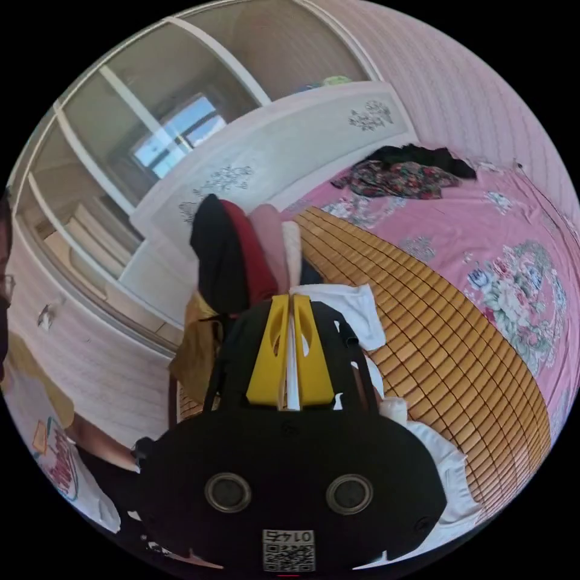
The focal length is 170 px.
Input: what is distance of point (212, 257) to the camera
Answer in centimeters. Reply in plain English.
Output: In this image, the depth of point (212, 257) is roughly 37 cm.
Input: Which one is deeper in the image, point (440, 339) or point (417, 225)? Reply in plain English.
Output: As for point (417, 225) and point (440, 339), the farther away is point (417, 225).
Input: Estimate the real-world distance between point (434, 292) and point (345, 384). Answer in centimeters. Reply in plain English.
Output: Going straight from point (434, 292) to point (345, 384) covers 35 cm.
